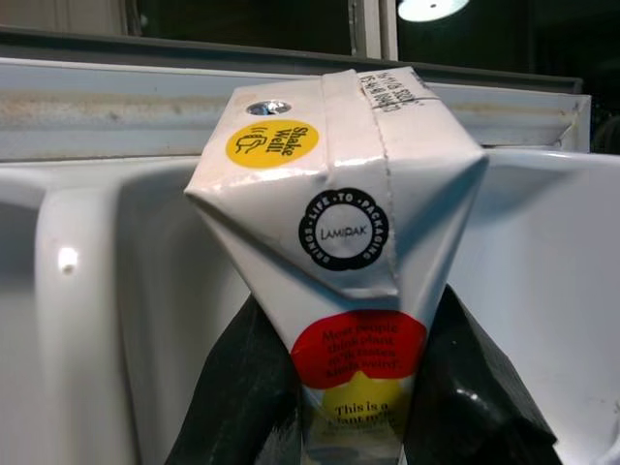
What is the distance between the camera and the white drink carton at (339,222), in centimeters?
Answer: 6 centimeters
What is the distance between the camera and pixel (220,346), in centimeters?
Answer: 7 centimeters
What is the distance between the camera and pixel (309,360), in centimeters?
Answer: 6 centimeters
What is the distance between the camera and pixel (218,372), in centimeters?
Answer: 6 centimeters
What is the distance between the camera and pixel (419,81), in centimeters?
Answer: 9 centimeters
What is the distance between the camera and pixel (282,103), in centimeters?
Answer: 8 centimeters
